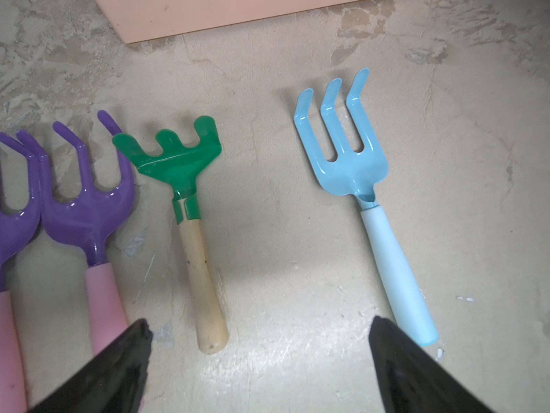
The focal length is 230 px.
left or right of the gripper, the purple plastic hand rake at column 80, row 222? Left.
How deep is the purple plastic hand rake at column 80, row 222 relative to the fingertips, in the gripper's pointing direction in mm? 90 millimeters.
